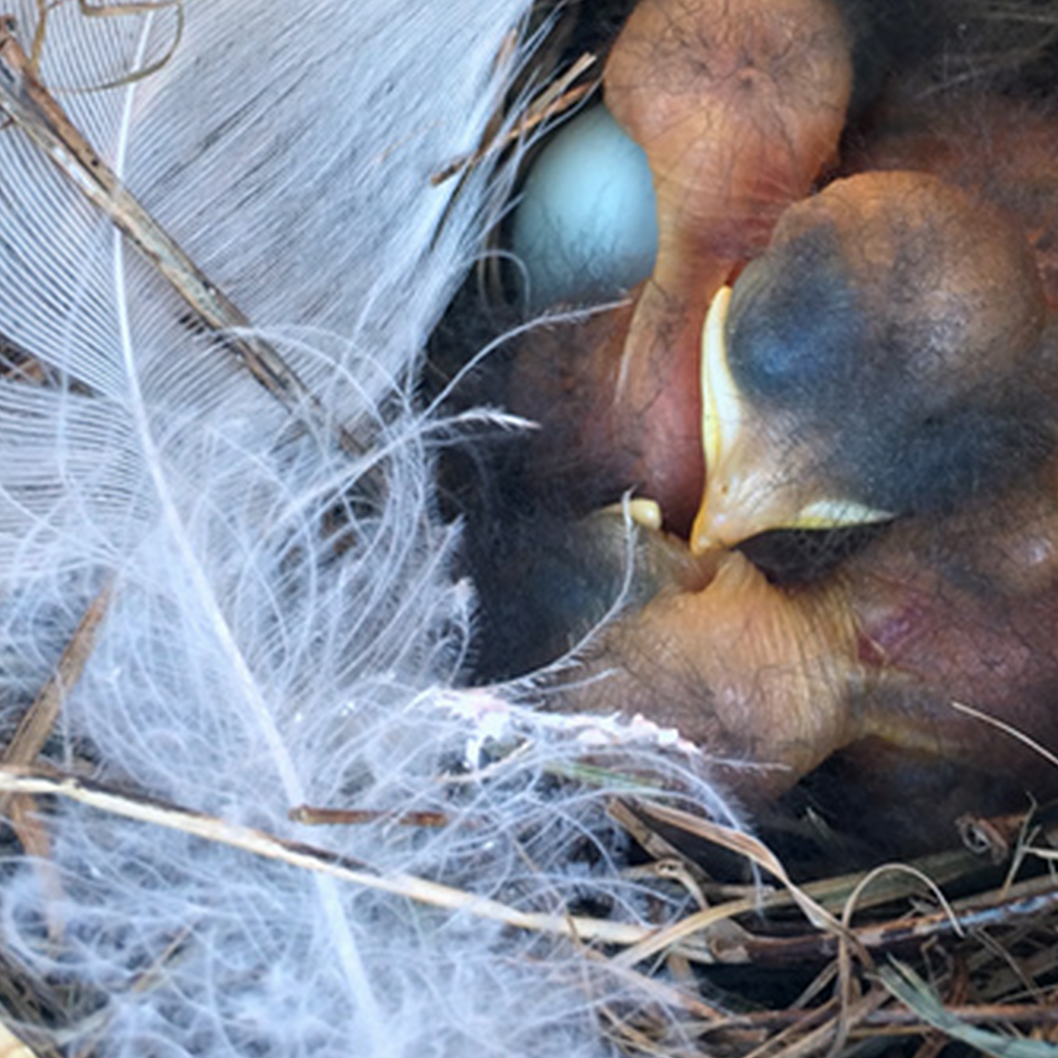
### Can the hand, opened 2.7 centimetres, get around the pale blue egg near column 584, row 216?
yep

